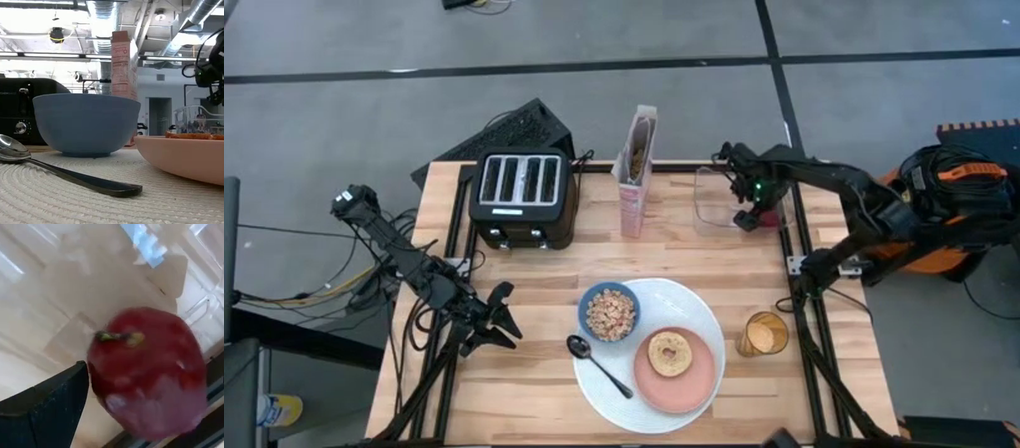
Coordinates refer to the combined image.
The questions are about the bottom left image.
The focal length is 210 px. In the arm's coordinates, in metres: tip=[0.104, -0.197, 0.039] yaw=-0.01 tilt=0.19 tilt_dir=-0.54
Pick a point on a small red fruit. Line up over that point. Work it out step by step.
Small red fruit: pixel (145, 370)
Going straight down, the gripper lands at: (160, 371)
Gap right in the image ≈ -0.010 m
Gap up in the image ≈ 0.007 m
Image right, in the arm's axes = (cos(yaw), sin(yaw)) = (cos(-0.01), sin(-0.01)) = (1.000, -0.010)
Image up, in the arm's axes = (-sin(yaw), cos(yaw)) = (0.010, 1.000)
Move = gap right · image right + gap up · image up = -0.010 · (1.000, -0.010) + 0.007 · (0.010, 1.000) = (-0.010, 0.007) m
Goal = tip + move = (0.104, -0.197) + (-0.010, 0.007) = (0.094, -0.190) m
Length of the move = √((-0.010)² + 0.007²) = 0.012 m
Lined up before the move (within 0.02 m)? 0.012 < 0.02, so yes
